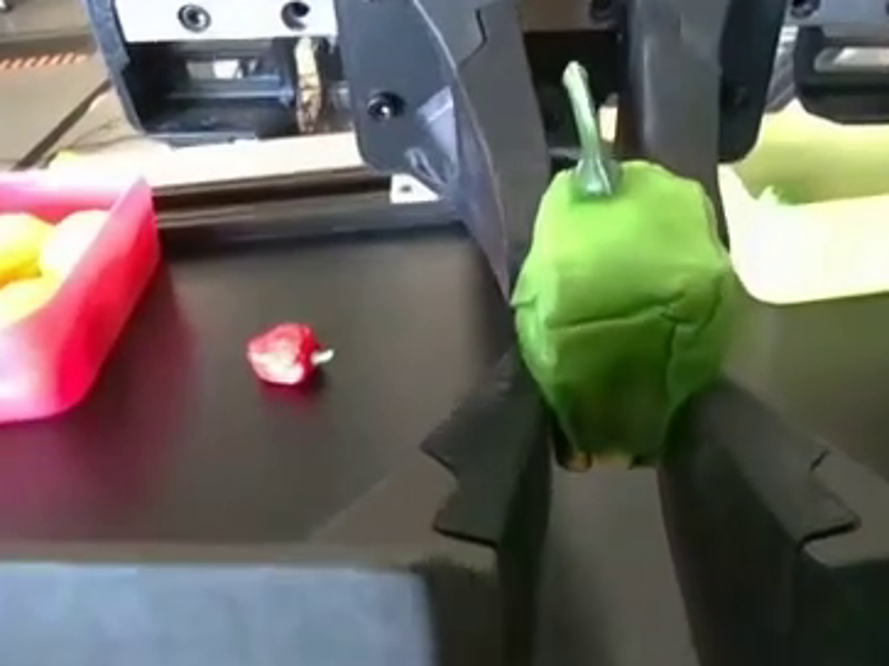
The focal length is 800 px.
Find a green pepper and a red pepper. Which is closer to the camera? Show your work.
Green pepper: pixel (623, 292), depth ≈ 8.6 cm
Red pepper: pixel (287, 353), depth ≈ 42.0 cm
Compare the depths: 8.6 < 42.0
Answer: green pepper
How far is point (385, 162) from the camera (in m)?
0.157
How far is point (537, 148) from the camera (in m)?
0.112
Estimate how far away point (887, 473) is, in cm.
34.8
